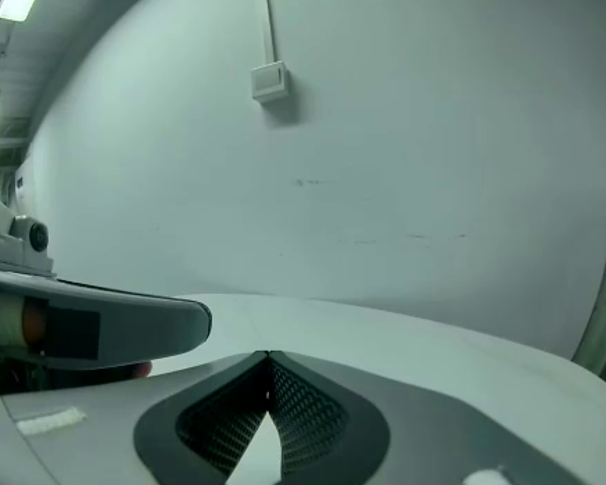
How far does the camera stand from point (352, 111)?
0.45 metres

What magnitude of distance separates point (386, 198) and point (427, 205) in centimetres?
9.6

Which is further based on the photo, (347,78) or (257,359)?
(347,78)

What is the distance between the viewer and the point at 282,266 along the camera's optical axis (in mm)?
566

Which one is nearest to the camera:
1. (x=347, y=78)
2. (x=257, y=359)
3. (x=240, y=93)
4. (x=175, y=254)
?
(x=257, y=359)

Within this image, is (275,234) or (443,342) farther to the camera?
(275,234)

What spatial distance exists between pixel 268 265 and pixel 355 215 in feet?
0.88

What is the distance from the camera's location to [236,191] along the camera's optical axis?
558 mm

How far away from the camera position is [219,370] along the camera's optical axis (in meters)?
0.08

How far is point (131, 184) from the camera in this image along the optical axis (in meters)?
0.67

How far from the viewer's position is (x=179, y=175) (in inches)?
23.47

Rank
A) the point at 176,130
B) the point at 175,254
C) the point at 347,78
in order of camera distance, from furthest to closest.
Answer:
the point at 175,254
the point at 176,130
the point at 347,78

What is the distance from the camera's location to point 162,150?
59.5 centimetres

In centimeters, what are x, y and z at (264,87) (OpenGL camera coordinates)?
(-8.3, 37.8, -44.0)

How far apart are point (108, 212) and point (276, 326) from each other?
97.9 cm

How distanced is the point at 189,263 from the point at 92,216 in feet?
2.59

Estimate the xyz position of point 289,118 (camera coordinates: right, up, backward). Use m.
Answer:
(-0.028, 0.310, -0.483)

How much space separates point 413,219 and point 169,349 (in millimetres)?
507

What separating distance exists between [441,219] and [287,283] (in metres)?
0.41

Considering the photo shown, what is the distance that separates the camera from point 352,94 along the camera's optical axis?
43.6cm

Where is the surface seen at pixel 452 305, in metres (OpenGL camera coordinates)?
(0.381, -0.153, -0.471)

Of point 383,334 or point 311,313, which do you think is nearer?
point 383,334

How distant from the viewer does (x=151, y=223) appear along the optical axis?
673 mm
